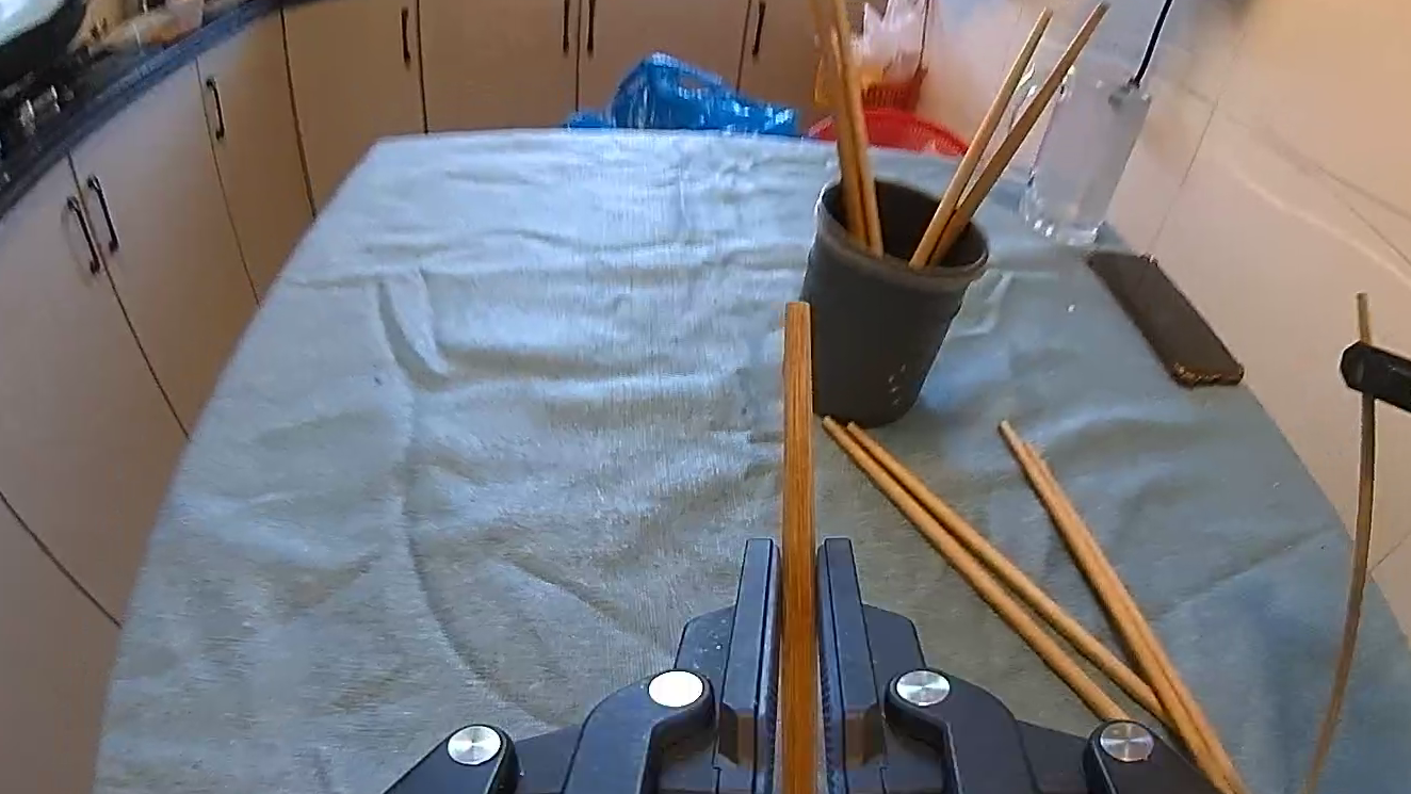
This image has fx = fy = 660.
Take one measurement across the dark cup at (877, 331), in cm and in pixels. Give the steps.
Real size ≈ 12.3 cm
Edge pixels: (856, 422), (912, 188)
Size in pixels = √((912 − 856)² + (422 − 188)²) = 241 px
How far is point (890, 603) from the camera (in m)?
0.259
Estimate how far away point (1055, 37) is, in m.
0.809
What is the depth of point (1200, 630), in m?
0.266
